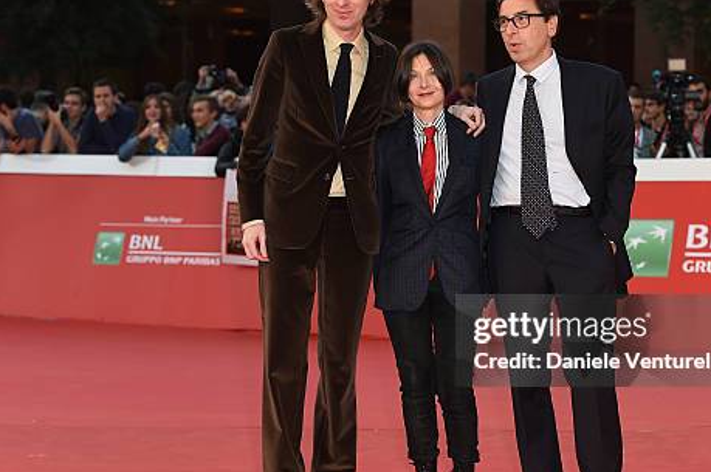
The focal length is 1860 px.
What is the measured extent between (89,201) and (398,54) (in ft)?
29.7

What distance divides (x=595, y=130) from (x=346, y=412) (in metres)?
1.46

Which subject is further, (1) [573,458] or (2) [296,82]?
(1) [573,458]

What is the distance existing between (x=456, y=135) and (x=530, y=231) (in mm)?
513

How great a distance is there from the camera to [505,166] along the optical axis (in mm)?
6929

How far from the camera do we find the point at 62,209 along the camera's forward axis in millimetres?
16036

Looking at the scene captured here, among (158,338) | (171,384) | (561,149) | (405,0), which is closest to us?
(561,149)

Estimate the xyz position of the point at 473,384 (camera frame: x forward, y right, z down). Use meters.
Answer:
(7.05, 0.45, 0.56)

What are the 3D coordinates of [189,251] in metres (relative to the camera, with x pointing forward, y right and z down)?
(15.43, -1.38, 0.13)

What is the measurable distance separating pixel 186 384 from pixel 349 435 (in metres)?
4.88

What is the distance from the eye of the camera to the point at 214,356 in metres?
13.6

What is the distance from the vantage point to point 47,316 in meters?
16.0

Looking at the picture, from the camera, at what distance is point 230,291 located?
15313 mm

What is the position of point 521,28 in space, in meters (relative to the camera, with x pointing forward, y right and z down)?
(6.89, 0.61, -0.77)

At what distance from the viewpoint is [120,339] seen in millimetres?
14695

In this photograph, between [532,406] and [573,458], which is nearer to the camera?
[532,406]

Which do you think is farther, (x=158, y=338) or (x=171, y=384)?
(x=158, y=338)

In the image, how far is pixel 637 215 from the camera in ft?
45.0

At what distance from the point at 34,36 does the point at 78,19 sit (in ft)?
2.80

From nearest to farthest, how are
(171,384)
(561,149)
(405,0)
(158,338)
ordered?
(561,149) → (171,384) → (158,338) → (405,0)

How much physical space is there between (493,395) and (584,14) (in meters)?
38.0

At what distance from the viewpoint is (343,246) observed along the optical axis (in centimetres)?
704

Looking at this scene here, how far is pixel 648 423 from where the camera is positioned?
10120 millimetres
